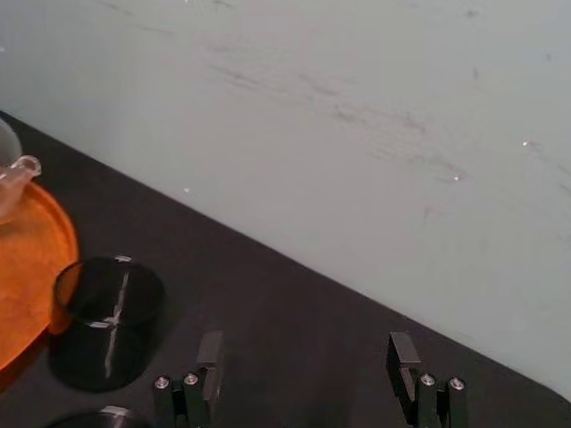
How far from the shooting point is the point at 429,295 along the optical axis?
0.425 meters

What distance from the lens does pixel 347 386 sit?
32.1cm

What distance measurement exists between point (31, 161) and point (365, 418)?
0.307m

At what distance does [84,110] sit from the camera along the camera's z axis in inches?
19.89

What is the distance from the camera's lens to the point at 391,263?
42.8 centimetres

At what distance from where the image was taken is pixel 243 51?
413mm

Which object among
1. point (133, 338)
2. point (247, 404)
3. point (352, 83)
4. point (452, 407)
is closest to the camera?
point (452, 407)

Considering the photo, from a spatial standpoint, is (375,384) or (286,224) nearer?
(375,384)

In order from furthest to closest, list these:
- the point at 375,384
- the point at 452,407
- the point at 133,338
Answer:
1. the point at 375,384
2. the point at 133,338
3. the point at 452,407

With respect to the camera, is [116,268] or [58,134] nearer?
[116,268]

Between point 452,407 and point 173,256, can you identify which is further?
point 173,256

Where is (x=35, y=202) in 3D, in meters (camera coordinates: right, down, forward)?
(-0.236, -0.011, 0.389)

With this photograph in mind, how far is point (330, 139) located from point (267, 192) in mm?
93

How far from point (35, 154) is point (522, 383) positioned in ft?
1.915

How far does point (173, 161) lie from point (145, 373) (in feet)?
0.885

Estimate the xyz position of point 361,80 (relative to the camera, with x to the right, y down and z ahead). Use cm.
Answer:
(7.0, -12.4, 38.3)

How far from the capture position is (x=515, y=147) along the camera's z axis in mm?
355

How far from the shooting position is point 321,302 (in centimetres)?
40.6

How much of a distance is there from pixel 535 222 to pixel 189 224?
344 millimetres

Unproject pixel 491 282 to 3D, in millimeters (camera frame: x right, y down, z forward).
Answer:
(204, 68, 399)

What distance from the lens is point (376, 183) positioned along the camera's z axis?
0.408 metres

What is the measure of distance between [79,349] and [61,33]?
404mm

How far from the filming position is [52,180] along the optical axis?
1.458 feet
